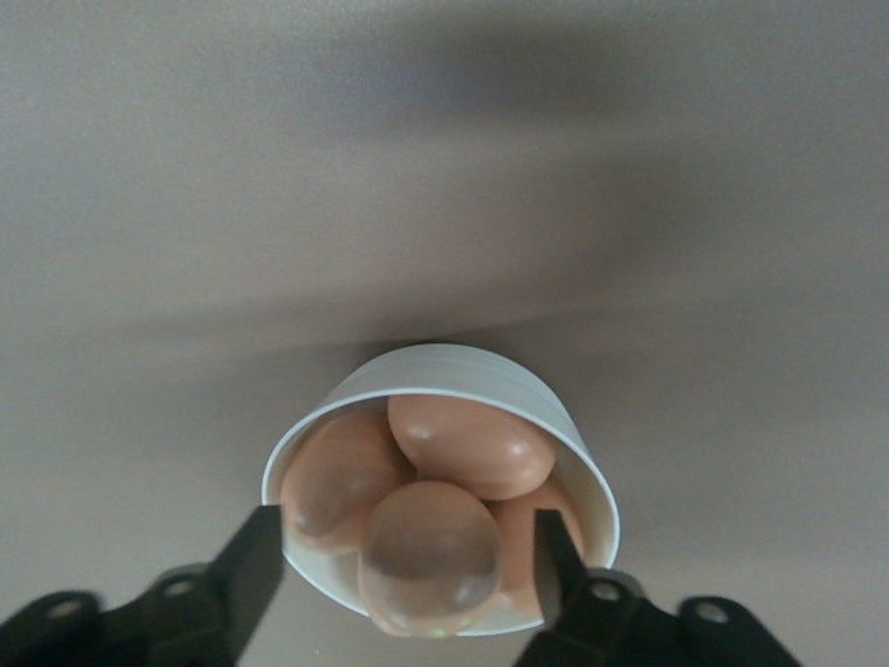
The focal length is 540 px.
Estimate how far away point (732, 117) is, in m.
0.149
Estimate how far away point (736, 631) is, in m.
0.096
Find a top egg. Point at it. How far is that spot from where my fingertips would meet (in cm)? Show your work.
Where the fingertips would meet: pixel (412, 531), depth ≈ 16.4 cm
Top egg: pixel (429, 557), depth ≈ 14.8 cm
Forward = object depth − fingertip depth = 14.8 − 16.4 = -1.6 cm
Right of the fingertips ≈ 0.6 cm
Down from the fingertips ≈ 0.2 cm
Distance = √(forward² + right² + down²) = √((-1.6)² + 0.6² + 0.2²) = 1.7 cm
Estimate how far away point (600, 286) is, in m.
0.178
